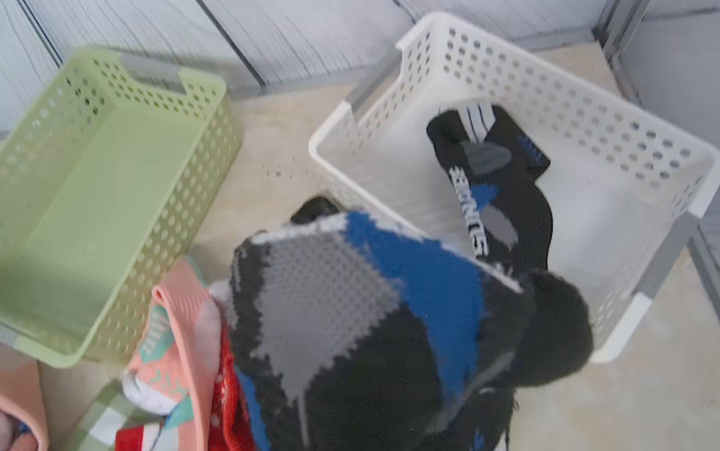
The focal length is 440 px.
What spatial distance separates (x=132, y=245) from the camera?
1.521 feet

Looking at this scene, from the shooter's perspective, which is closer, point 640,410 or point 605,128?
point 640,410

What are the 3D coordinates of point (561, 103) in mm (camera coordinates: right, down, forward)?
(196, -112, 441)

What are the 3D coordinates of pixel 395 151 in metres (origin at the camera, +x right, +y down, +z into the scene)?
(0.037, -0.075, 0.487)

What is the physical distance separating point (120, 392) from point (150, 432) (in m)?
0.055

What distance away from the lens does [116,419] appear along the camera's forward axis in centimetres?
38.3

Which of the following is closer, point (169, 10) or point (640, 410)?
point (640, 410)

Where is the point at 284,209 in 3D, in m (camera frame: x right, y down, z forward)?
(-0.084, -0.016, 0.473)

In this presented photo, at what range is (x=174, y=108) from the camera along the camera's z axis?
1.681 ft

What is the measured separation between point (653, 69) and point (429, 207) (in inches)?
11.79

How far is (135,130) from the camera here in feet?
1.710

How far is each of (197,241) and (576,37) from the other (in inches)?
19.58

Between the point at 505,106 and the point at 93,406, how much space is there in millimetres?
498

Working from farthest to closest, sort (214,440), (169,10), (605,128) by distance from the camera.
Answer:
1. (169,10)
2. (605,128)
3. (214,440)

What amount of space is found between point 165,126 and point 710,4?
0.587 m

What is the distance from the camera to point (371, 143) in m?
0.489

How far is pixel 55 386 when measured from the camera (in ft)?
1.356

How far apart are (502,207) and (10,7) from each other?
54.9 centimetres

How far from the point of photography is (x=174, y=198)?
1.340 feet

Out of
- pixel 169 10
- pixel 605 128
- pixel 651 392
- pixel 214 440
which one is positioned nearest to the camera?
pixel 214 440

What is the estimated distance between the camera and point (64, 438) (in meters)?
0.381

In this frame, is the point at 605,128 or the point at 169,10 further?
the point at 169,10

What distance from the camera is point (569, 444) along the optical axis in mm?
370
